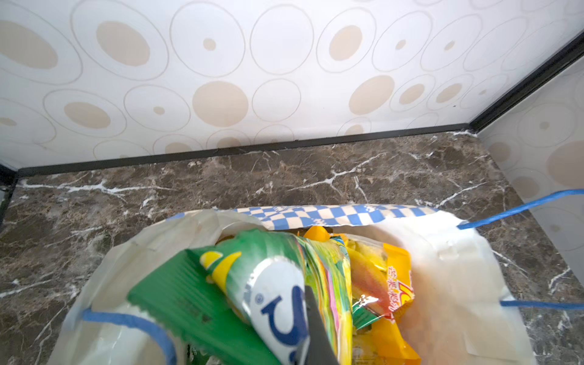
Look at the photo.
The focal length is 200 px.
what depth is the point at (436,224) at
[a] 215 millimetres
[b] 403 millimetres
a
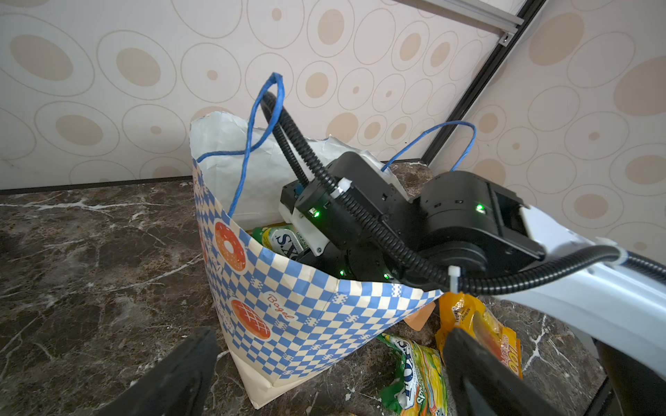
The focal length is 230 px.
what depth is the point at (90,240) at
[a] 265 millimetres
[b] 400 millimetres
b
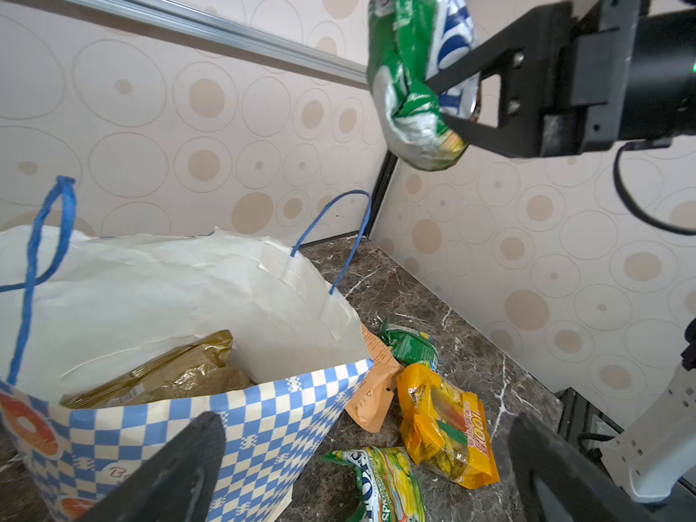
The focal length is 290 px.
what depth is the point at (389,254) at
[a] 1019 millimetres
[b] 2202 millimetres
a
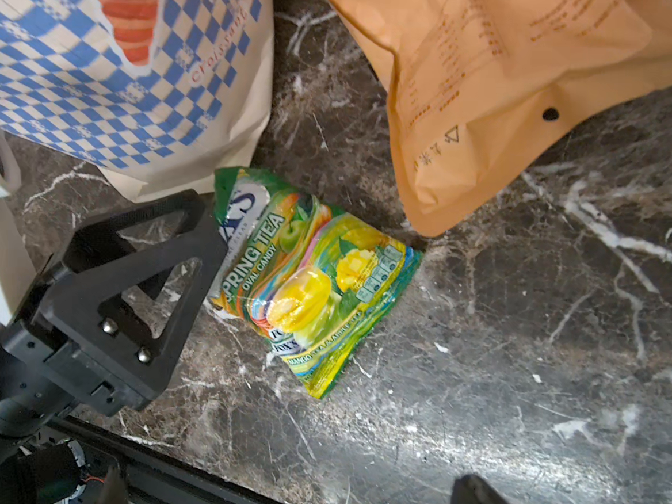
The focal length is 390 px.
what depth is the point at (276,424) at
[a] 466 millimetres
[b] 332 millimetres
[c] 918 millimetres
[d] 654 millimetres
b
